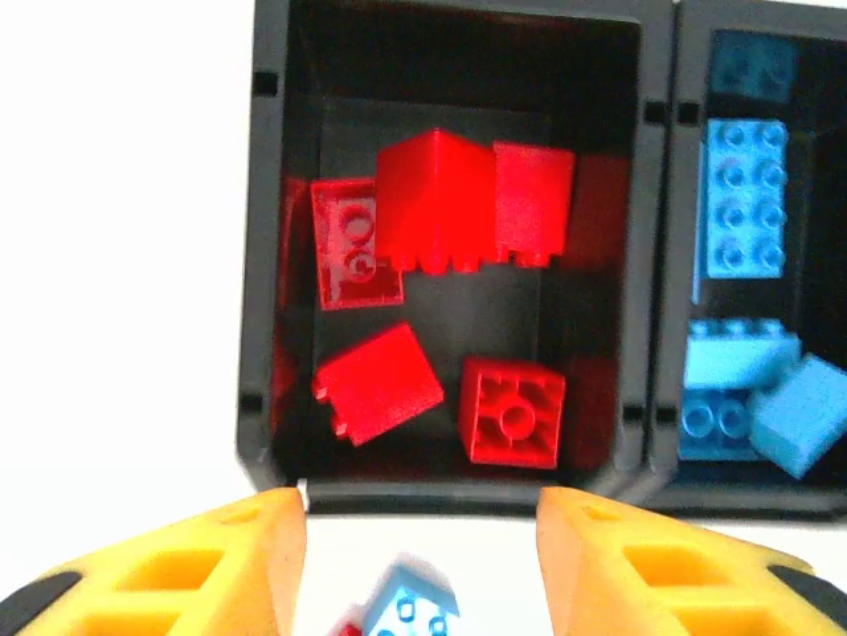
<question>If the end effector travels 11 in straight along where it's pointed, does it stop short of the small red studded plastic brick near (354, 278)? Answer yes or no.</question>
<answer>No.</answer>
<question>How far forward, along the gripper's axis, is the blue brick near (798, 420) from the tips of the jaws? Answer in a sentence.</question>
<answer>The forward distance from the fingertips along the gripper's axis to the blue brick near (798, 420) is 3.2 in.</answer>
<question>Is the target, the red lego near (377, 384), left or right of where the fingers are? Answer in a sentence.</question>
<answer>Relative to my fingers, the red lego near (377, 384) is on my left.</answer>
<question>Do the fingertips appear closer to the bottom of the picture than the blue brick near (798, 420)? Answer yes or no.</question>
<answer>Yes.</answer>
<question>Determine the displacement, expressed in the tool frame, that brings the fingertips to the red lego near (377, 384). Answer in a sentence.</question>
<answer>Move the gripper 0.6 in left, 1.4 in down and 3.8 in forward.</answer>
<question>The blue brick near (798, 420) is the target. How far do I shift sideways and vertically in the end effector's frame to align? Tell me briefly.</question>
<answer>Shift 5.4 in right and 1.6 in down.</answer>
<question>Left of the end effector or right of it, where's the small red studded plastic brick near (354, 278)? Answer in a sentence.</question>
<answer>Aligning the TCP with the small red studded plastic brick near (354, 278) requires a shift to the left.</answer>
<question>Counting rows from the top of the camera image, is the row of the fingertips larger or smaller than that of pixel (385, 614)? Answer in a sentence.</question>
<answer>The row number is smaller for the fingertips.</answer>
